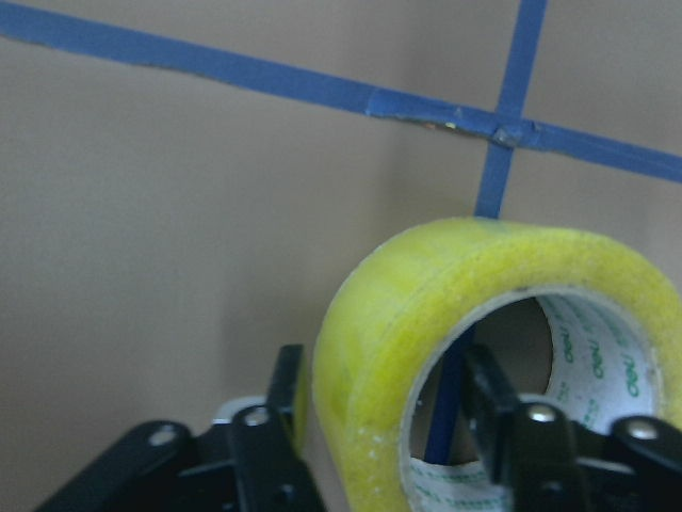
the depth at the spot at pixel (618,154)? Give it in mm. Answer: ~183 mm
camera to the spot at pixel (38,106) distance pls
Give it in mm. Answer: ~142 mm
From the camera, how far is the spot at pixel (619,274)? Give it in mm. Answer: ~131 mm
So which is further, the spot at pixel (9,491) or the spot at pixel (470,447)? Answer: the spot at pixel (470,447)
